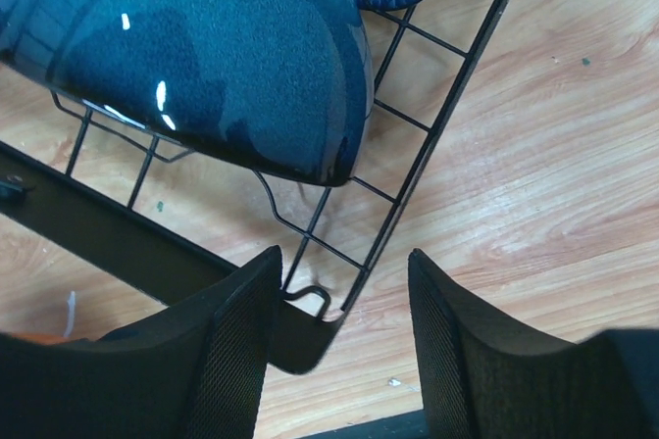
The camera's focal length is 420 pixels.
Depth-wise, along the approach, the dish rack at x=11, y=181 lies in front of the fingers by 1.5 inches.
With respect to the gripper tips, the lateral displacement of the dish rack is 5.6 inches to the left.
